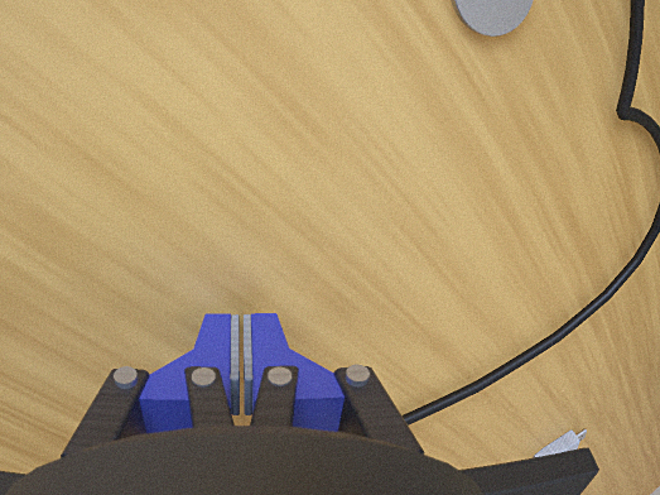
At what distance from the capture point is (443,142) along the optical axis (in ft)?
0.385

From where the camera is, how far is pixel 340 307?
0.132 metres

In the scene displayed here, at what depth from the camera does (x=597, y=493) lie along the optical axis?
35.1 centimetres

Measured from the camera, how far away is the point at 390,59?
0.333 ft

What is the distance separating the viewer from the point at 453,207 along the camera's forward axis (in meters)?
0.129

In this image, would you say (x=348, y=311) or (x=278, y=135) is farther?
(x=348, y=311)

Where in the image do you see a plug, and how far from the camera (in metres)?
[563,443], 0.237 metres

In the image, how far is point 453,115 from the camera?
114 millimetres

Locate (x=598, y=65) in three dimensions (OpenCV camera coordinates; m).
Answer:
(0.073, -0.047, 0.124)

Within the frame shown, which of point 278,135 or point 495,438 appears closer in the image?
point 278,135

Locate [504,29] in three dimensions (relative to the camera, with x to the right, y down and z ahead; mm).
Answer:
(39, -46, 105)

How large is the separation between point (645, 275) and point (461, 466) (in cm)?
10.9

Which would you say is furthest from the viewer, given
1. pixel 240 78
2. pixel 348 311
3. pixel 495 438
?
pixel 495 438

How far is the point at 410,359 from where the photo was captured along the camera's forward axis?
155 millimetres

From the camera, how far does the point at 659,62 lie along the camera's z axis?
133 millimetres

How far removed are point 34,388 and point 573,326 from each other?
171 mm

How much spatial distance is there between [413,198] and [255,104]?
0.148ft

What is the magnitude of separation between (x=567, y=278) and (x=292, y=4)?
127 millimetres
